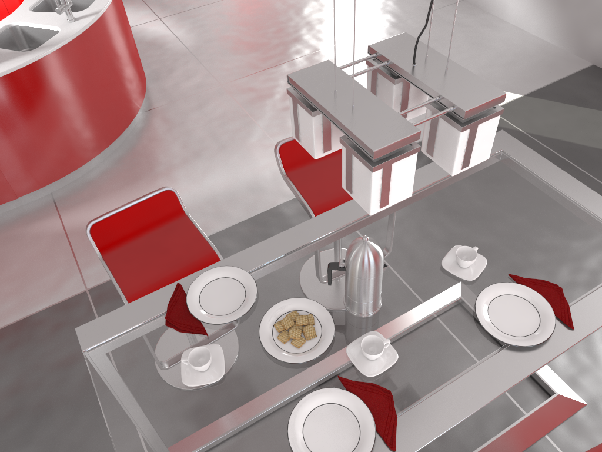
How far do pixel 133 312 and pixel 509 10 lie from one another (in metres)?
4.49

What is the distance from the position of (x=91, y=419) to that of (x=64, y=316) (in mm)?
647

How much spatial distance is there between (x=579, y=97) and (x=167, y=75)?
129 inches

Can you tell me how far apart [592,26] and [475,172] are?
3.02m

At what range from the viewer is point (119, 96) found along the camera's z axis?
3635 mm

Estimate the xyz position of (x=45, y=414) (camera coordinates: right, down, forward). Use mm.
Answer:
(-1186, 872, 2420)

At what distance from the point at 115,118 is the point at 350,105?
306cm

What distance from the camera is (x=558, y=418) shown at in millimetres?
2247

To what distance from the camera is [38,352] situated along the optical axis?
8.69 feet

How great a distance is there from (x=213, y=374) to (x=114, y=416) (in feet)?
0.88

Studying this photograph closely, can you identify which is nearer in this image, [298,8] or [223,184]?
[223,184]

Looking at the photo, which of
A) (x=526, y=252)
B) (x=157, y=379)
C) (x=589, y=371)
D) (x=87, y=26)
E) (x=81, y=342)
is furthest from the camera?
(x=87, y=26)

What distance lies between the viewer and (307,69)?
106cm

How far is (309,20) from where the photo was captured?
5.00m

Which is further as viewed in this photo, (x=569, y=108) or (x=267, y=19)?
(x=267, y=19)

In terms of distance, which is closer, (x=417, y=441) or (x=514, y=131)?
(x=417, y=441)

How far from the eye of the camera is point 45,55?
3.00m

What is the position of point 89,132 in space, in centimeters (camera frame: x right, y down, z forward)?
(-140, -62, 346)

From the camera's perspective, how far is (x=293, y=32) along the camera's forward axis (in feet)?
15.9

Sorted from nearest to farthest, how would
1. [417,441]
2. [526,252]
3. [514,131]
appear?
[417,441], [526,252], [514,131]

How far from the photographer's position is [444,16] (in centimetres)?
489

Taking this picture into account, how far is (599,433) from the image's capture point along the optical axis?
7.26 feet

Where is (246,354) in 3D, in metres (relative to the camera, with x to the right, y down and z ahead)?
(-0.15, 0.35, 1.45)
